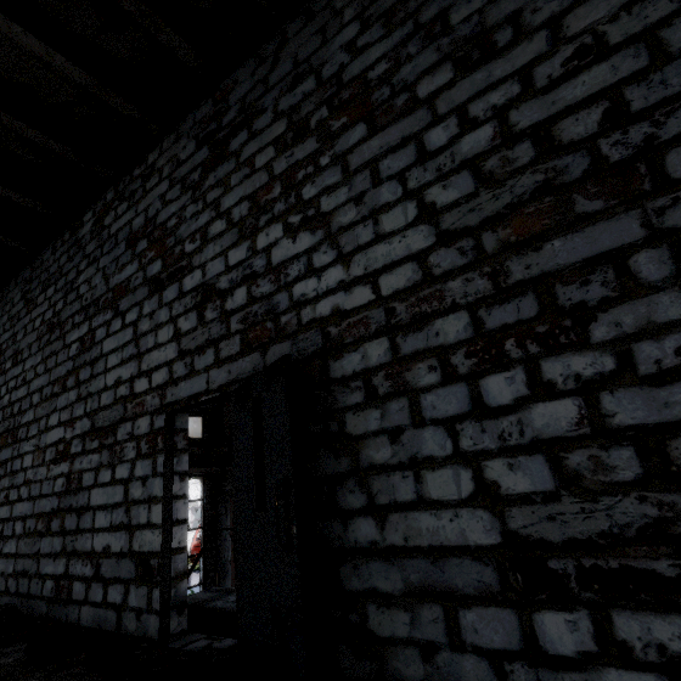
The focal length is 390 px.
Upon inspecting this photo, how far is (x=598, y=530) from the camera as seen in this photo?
1.92 meters

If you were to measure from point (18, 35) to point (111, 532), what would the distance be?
579 centimetres

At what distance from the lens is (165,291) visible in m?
4.92

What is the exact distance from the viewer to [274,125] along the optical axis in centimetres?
433

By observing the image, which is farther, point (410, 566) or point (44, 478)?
point (44, 478)

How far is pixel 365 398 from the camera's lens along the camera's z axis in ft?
9.50

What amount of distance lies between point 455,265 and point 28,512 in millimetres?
7027

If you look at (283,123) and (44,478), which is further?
(44,478)

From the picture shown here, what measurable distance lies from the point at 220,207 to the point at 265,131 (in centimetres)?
97

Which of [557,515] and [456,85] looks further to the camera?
[456,85]

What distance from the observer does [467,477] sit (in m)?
2.34

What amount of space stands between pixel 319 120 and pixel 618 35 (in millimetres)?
2447

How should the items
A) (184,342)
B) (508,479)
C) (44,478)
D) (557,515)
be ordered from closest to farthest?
(557,515) < (508,479) < (184,342) < (44,478)

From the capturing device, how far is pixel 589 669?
1.81 m

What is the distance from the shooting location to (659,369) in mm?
1924

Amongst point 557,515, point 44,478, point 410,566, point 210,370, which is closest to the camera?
point 557,515

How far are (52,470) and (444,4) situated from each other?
286 inches

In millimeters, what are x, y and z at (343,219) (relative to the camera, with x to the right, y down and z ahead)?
(34, -1050, 3427)

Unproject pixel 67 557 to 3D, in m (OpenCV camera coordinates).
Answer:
(-3.44, 2.75, 4.93)

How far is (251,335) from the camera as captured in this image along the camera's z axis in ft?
12.5

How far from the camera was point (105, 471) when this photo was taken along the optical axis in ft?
15.9

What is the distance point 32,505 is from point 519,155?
759cm

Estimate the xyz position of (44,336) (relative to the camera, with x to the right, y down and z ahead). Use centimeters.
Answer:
(-521, -7, 702)
